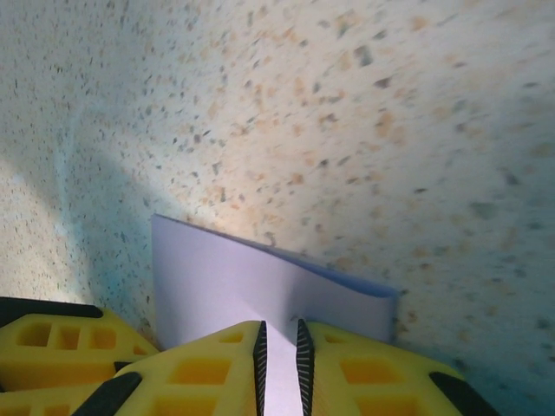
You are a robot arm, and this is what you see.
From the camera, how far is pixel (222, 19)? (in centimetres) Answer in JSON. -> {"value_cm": 9.6}
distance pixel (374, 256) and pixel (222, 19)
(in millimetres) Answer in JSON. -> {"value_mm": 78}
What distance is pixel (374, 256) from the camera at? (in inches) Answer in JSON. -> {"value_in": 3.1}
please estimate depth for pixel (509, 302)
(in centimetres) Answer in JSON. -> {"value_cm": 6.3}
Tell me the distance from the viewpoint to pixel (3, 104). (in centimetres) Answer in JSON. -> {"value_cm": 22.2}
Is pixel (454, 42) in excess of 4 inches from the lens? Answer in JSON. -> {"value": false}
